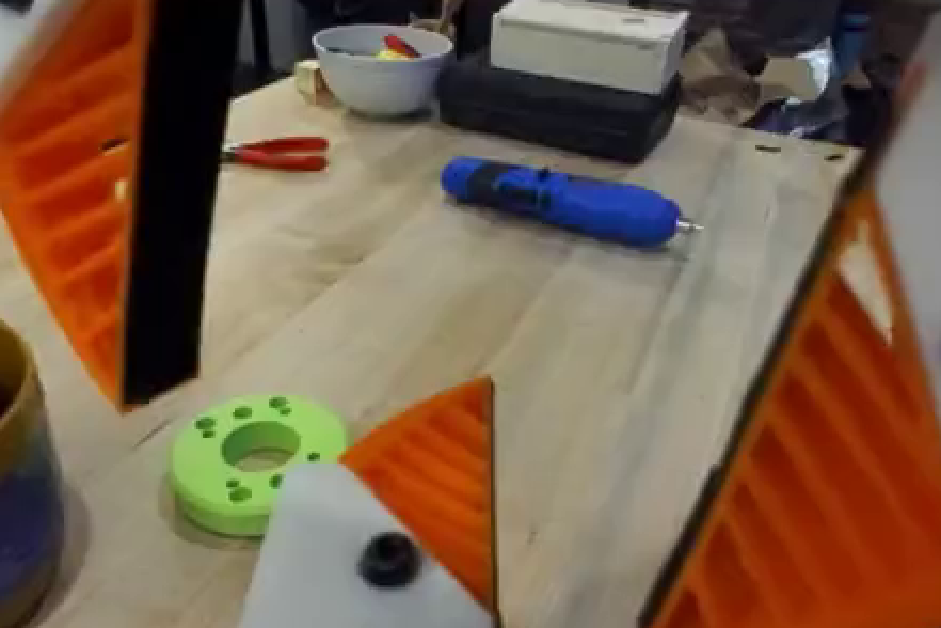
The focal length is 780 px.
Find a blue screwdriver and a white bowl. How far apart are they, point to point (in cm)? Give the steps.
Blue screwdriver: at (555, 199), depth ~ 63.4 cm
White bowl: at (380, 69), depth ~ 80.1 cm
Gap in the image plane ~ 23.8 cm
Depth gap = 80.1 - 63.4 = 16.7 cm
Straight-line distance = sqrt(gap in the image plane**2 + depth gap**2) = sqrt(23.8**2 + 16.7**2) = 29.1 cm
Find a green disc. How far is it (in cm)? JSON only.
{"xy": [259, 460], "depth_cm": 40.4}
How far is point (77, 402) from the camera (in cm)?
43.6
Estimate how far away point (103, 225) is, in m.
0.163
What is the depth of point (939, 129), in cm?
8.7
